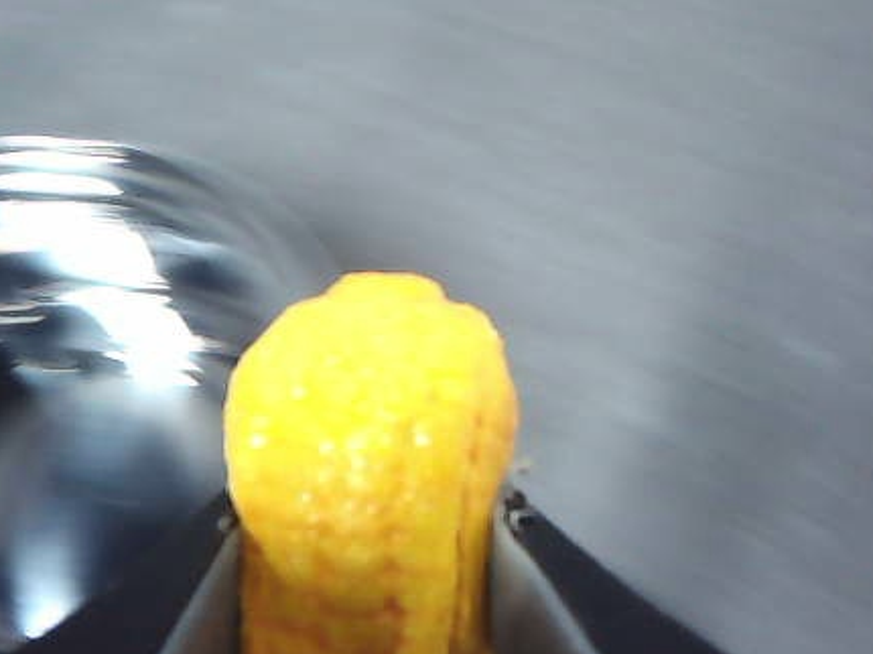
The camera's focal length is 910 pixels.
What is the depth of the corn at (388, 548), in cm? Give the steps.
True size ~ 3.0 cm
Edge pixels: (244, 548), (488, 548)
Size in pixels = 488 - 244 = 244 px
Distance from the camera = focal length * true size / size in pixels = 910 * 3.0 / 244 = 11.2 cm
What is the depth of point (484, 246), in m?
0.485
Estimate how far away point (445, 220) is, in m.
0.494
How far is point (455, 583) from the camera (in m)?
0.108
